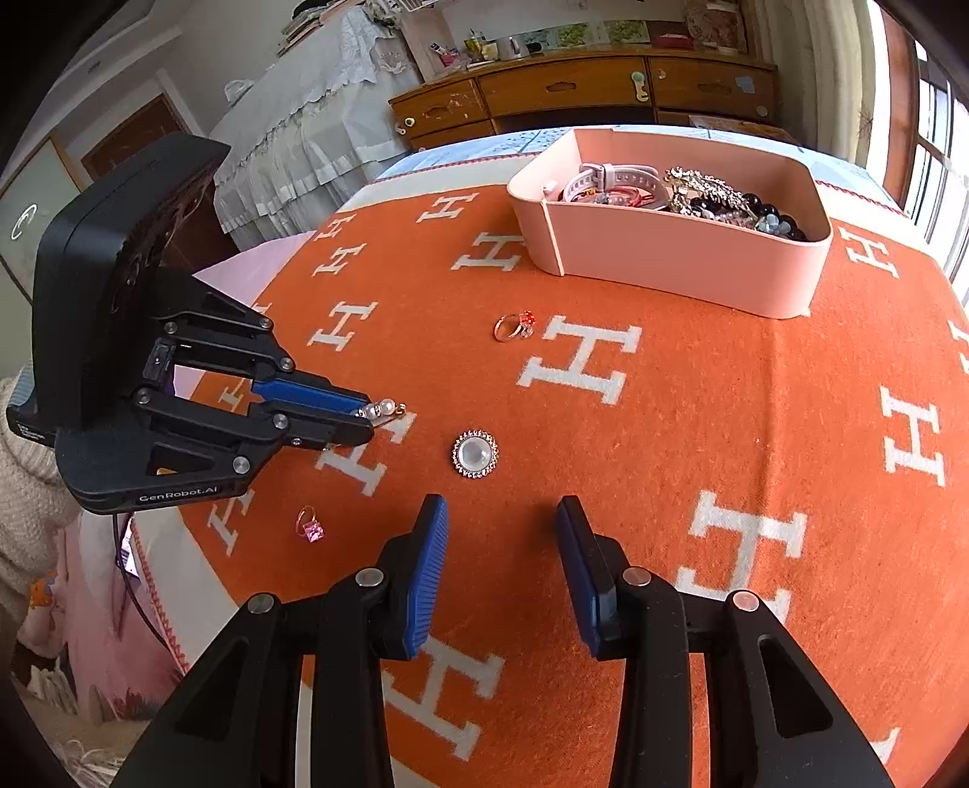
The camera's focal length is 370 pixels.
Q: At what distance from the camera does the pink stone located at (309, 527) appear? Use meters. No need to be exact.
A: Approx. 0.15 m.
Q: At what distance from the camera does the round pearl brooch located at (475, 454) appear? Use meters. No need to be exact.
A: Approx. 0.15 m.
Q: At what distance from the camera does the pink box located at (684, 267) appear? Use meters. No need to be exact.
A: Approx. 0.15 m.
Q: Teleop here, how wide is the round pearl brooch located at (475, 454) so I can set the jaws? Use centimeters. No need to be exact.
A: Approx. 2 cm.
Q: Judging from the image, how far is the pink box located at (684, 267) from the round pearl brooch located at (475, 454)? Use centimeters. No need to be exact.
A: Approx. 13 cm.
